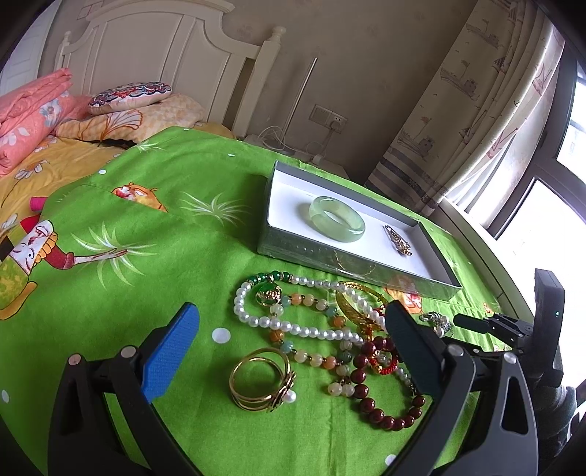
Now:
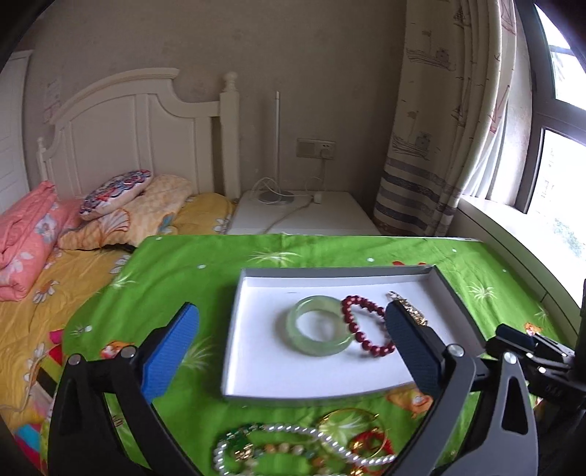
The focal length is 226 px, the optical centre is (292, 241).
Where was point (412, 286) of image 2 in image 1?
[399, 231]
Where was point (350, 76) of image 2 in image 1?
[383, 70]
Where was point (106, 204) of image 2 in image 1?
[122, 101]
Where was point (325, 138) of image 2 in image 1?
[340, 112]
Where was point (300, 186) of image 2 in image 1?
[302, 145]
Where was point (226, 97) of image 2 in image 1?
[268, 45]
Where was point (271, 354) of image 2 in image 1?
[295, 225]
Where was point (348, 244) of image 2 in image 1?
[351, 186]
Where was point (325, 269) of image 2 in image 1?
[340, 186]
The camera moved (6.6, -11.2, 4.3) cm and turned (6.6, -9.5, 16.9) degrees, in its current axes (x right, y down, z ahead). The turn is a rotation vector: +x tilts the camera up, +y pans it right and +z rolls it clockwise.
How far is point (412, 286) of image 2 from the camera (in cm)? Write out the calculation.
In image 1: (399, 231)
Lens distortion: too large to triangulate
Depth ≈ 30.5 cm
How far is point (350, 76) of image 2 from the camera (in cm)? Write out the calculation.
In image 1: (383, 70)
Lens distortion: too large to triangulate
Depth ≈ 78.6 cm
